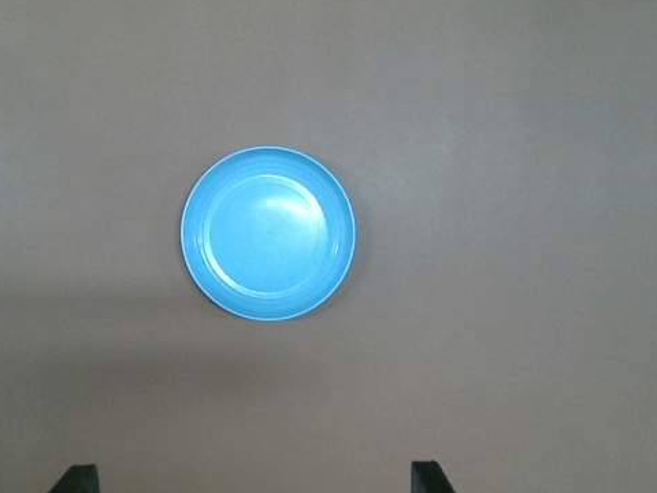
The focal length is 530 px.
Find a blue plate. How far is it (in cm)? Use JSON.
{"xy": [268, 226], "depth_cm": 61.8}
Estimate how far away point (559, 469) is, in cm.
65.2
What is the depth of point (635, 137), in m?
0.612
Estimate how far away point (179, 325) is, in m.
0.635
